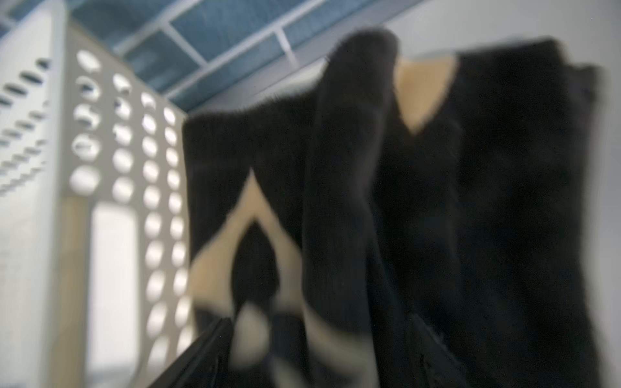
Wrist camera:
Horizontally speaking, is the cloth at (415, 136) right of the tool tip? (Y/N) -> Y
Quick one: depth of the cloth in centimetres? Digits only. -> 12.1
